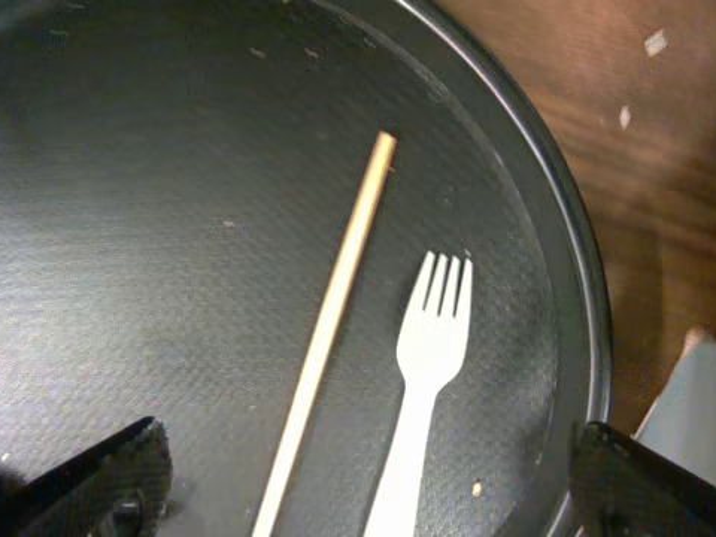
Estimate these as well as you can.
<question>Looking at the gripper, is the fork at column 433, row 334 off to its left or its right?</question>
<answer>right</answer>
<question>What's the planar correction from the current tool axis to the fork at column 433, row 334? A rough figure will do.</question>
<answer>right 0.03 m; down 0.04 m</answer>
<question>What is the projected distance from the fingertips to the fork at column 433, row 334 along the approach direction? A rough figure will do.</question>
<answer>0.10 m</answer>
